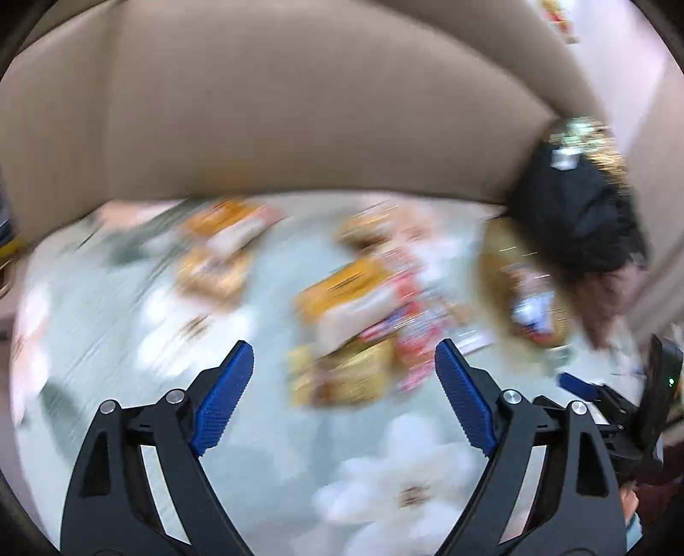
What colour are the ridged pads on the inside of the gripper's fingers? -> Blue
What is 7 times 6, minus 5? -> 37
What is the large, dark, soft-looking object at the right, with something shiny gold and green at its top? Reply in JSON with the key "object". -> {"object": "a black bag"}
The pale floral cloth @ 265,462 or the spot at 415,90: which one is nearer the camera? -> The pale floral cloth @ 265,462
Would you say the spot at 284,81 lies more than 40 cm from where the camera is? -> No
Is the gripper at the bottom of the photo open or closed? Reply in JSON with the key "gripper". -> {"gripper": "open"}
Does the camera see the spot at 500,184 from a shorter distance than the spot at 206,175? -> No
